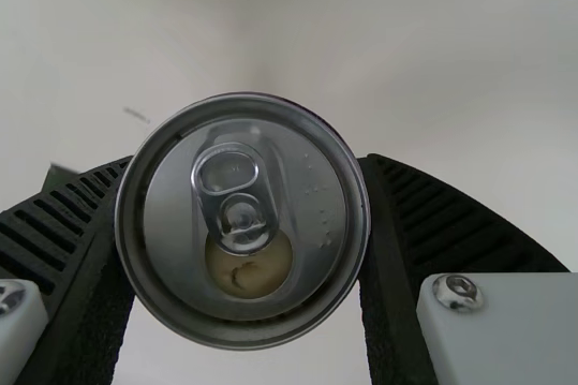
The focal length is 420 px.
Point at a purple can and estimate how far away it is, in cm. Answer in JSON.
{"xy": [172, 237], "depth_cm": 9.0}
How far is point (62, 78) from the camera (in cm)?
32.4
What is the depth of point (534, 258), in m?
0.08
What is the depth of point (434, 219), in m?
0.09
